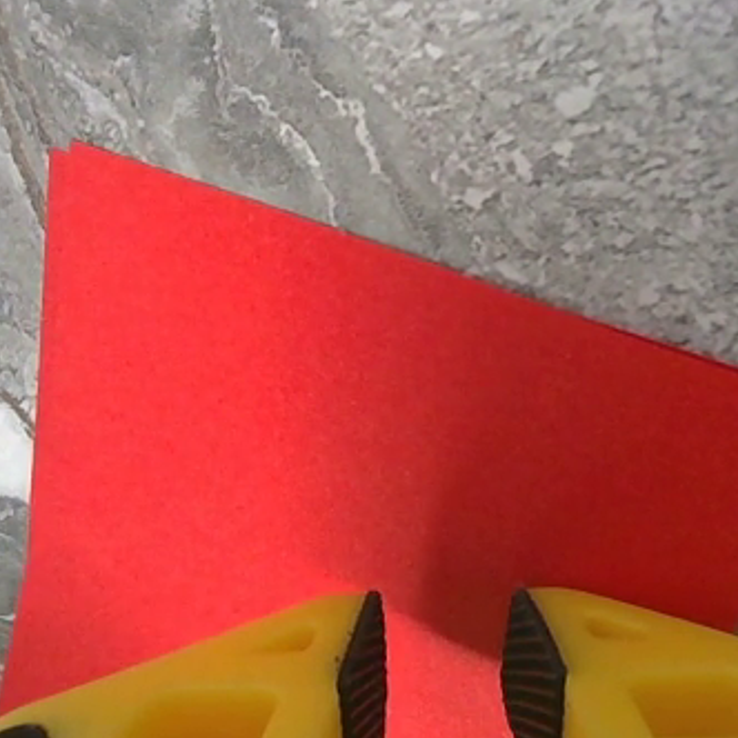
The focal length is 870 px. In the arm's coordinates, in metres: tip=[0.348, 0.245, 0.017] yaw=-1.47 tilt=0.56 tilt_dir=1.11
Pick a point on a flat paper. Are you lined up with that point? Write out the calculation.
Flat paper: at (396, 407)
Going straight down, the gripper lands at: (464, 616)
Error right in the image ≈ -0.007 m
Error up in the image ≈ 0.024 m
Image right, in the arm's axes = (cos(yaw), sin(yaw)) = (cos(-1.47), sin(-1.47)) = (0.101, -0.995)
Image up, in the arm's axes = (-sin(yaw), cos(yaw)) = (0.995, 0.101)
Move = error right * image right + error up * image up = -0.007 * (0.101, -0.995) + 0.024 * (0.995, 0.101) = (0.023, 0.009) m
New position = tip + move = (0.348, 0.245) + (0.023, 0.009) = (0.371, 0.254) m
Length of the move = sqrt(0.023^2 + 0.009^2) = 0.025 m
Lined up (within 0.02 m)? 0.025 >= 0.02, so no
